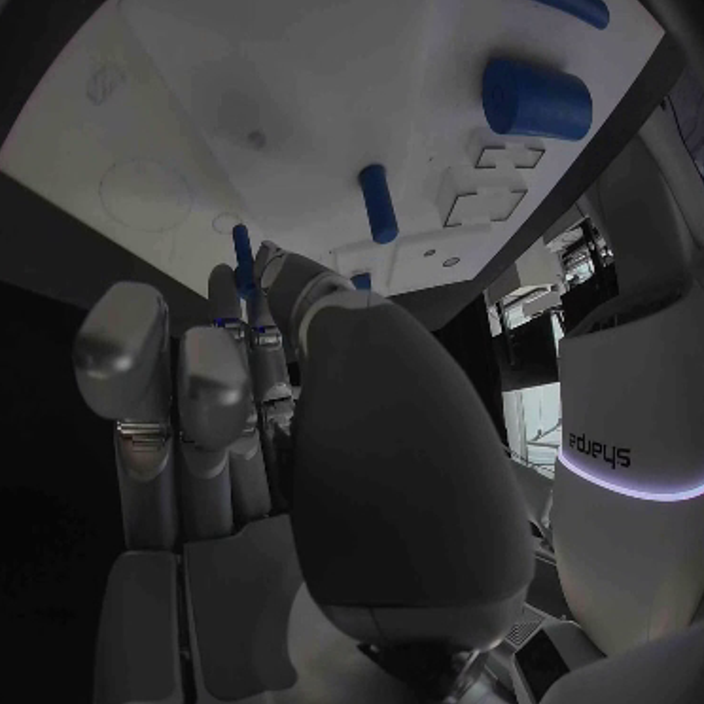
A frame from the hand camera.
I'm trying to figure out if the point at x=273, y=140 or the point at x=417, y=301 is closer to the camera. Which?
Between the point at x=273, y=140 and the point at x=417, y=301, the one more in the foreground is the point at x=273, y=140.
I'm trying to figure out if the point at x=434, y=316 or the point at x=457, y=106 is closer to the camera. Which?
Between the point at x=434, y=316 and the point at x=457, y=106, the one more in the foreground is the point at x=457, y=106.
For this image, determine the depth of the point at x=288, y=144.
The photo places the point at x=288, y=144 at a depth of 11.2cm.
